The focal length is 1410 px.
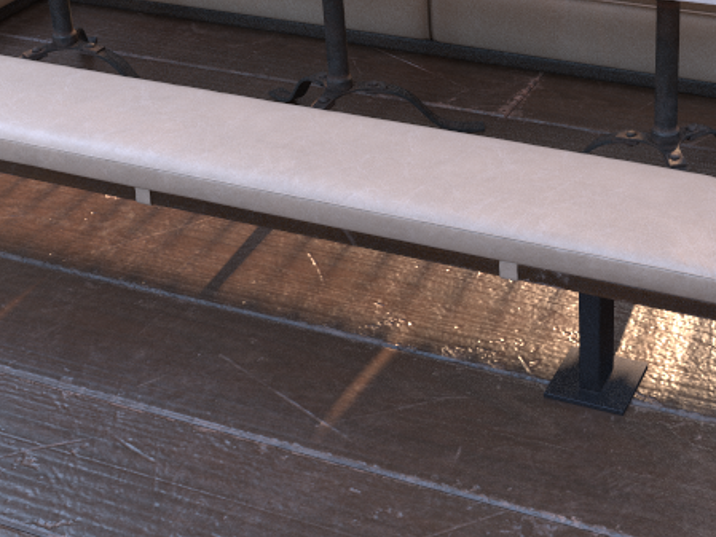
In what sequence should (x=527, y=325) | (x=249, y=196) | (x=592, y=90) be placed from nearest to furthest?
(x=249, y=196)
(x=527, y=325)
(x=592, y=90)

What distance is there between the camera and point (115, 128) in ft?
8.98

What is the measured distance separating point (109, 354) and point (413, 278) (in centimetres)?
62

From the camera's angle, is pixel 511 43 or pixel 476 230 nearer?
pixel 476 230

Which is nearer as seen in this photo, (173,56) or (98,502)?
(98,502)

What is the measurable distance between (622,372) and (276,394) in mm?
632

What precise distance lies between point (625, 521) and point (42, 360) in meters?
1.16

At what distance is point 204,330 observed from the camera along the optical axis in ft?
9.36

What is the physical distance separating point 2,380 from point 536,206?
1.08 meters

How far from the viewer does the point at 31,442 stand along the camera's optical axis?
2.61m

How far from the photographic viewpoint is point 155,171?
8.64 ft

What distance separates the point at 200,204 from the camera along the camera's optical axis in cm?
263

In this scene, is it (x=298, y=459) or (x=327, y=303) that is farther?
(x=327, y=303)

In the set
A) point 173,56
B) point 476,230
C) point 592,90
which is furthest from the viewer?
point 173,56

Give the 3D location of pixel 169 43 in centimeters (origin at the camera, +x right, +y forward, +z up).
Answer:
(-54, 406, 64)

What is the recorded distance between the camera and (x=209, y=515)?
2416mm

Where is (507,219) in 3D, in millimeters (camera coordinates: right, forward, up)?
(248, 2353, 81)

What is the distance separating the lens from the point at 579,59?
142 inches

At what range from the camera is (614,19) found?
3.51 metres

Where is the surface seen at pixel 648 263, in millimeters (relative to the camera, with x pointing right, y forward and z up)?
(460, 2236, 5)

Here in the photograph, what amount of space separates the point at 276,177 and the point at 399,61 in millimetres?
1398

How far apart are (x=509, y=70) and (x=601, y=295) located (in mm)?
1545

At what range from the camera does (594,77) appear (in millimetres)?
3653
